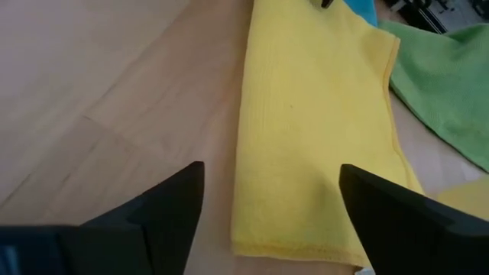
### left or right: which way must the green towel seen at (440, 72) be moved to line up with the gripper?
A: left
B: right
A

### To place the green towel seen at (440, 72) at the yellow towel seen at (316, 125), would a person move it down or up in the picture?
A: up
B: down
B

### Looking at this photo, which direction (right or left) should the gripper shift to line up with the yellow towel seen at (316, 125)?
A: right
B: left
A

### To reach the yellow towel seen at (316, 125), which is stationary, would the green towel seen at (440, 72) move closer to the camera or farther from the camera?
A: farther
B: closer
B

